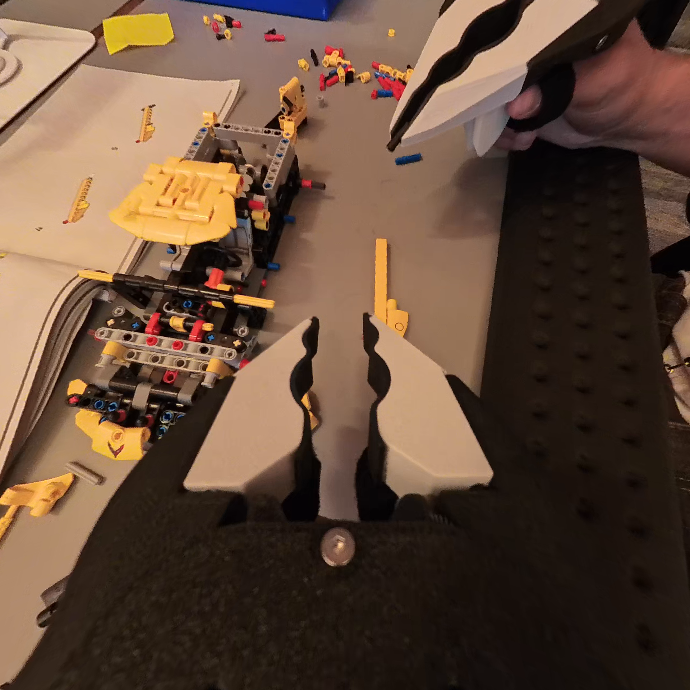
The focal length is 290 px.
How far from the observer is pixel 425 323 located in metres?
0.206

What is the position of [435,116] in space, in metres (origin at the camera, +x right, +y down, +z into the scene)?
(0.048, -0.122, 0.155)

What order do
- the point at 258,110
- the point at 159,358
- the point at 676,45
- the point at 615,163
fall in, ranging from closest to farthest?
1. the point at 159,358
2. the point at 615,163
3. the point at 258,110
4. the point at 676,45

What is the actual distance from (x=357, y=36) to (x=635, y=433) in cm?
48.8

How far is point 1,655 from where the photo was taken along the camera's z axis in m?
0.139

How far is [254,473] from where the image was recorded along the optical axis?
0.213 feet

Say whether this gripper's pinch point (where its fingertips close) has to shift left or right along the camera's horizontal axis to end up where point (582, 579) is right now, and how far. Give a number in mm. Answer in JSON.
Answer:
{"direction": "right", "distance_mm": 40}

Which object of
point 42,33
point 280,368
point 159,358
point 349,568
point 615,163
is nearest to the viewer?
point 349,568

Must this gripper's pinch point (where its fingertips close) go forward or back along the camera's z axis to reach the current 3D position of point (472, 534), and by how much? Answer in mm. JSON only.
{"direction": "back", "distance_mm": 98}

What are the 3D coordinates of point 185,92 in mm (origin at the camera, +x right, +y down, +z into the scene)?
(-169, -267, 307)

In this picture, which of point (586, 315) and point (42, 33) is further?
point (42, 33)

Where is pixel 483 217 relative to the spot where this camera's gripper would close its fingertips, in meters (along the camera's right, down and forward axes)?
(0.116, -0.093, 0.090)

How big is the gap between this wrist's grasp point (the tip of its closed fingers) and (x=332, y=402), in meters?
0.061

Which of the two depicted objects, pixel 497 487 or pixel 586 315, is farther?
pixel 586 315

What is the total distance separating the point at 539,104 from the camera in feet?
0.539

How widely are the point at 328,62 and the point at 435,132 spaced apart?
0.263 meters

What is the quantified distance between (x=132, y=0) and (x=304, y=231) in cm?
47.6

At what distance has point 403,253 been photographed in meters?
0.229

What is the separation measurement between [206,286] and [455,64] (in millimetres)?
187

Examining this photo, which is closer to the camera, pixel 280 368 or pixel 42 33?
pixel 280 368

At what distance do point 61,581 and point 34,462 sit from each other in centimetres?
7.0

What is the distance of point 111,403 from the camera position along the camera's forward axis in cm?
16.1

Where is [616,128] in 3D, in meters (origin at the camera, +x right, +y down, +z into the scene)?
(0.193, -0.154, 0.206)

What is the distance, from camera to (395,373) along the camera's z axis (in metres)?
0.096

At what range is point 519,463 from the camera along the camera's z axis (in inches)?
2.66

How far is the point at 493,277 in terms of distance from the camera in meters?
0.220

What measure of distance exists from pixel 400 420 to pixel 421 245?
18.9 cm
